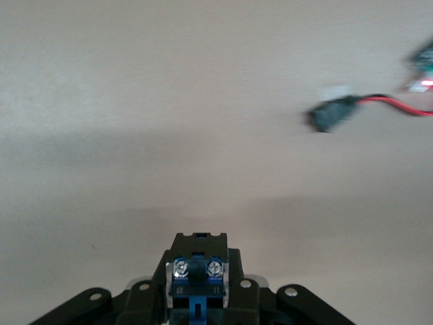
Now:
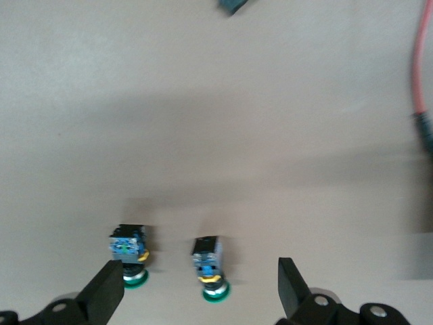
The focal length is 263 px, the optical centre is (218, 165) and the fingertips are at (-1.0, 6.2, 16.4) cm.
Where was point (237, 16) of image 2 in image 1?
[327, 133]
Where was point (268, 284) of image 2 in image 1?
out of view
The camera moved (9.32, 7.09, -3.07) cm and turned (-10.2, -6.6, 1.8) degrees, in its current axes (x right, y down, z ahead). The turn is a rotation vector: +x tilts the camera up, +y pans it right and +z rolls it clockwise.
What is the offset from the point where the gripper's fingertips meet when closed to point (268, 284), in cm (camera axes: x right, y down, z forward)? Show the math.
Match in image 1: out of view, so can't triangulate
Estimated depth ≈ 35.6 cm
Right of the camera ≈ 6.9 cm
Down from the camera ≈ 16.3 cm
From the fingertips = (right, down, depth) - fingertips = (6.9, 16.3, 35.6) - (-1.0, 6.2, 16.4) = (7.9, 10.1, 19.2) cm
Is that point where the fingertips would close? no
